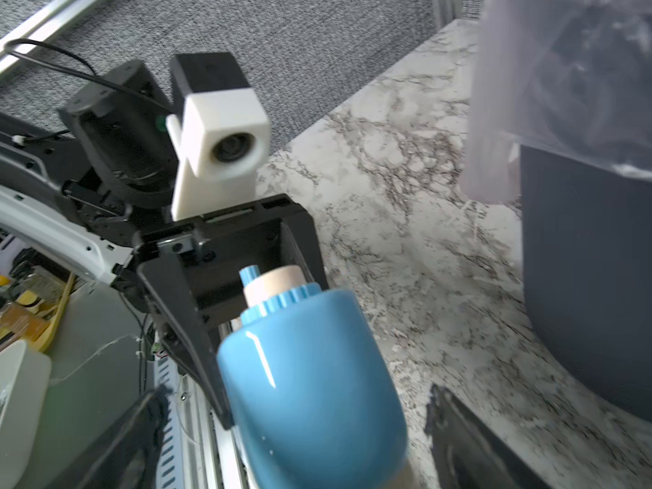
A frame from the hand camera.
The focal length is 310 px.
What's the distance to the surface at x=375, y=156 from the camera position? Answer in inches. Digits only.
21.8

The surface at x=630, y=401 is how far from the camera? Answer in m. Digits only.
0.245

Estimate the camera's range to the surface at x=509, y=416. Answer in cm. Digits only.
28.7

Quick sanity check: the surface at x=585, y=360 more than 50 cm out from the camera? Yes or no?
no

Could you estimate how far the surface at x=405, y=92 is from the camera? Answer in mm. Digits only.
629

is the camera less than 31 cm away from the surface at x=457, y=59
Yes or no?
no

